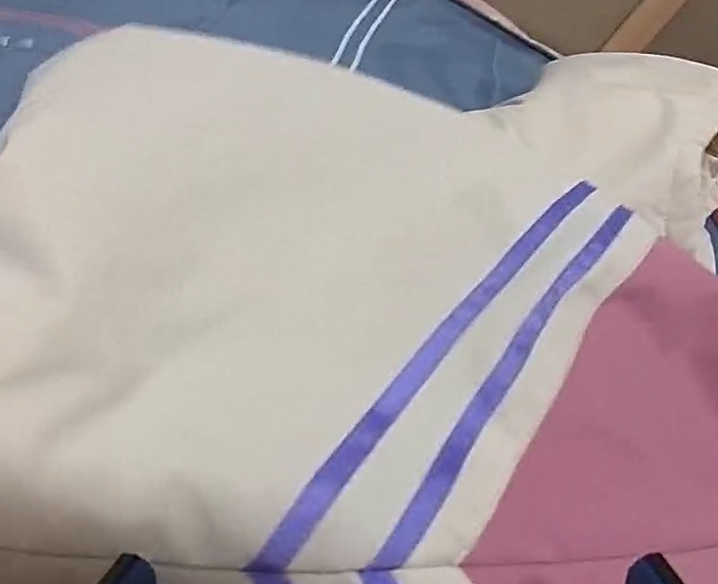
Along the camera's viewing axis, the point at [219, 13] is 14.0 inches out.
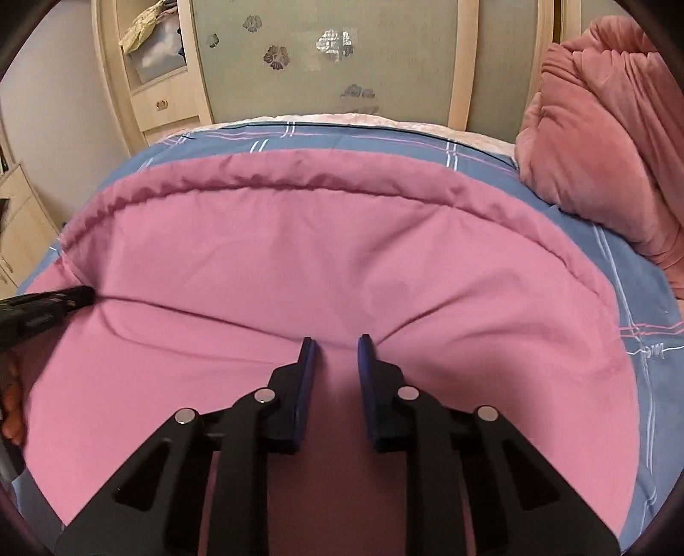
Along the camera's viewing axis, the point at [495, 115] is 20.2 inches out.
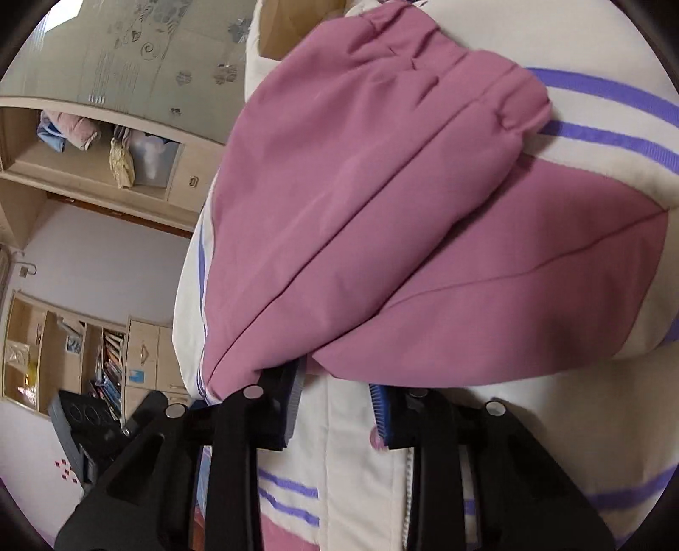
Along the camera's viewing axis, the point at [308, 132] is 3.6 inches out.
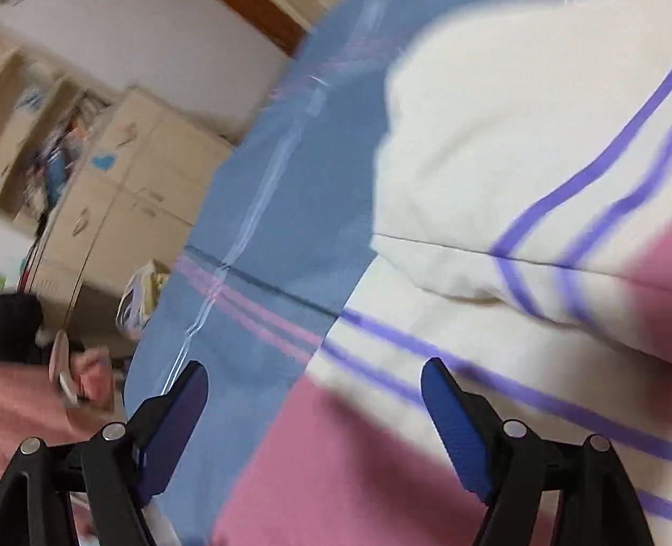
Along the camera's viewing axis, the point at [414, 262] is 7.1 inches out.
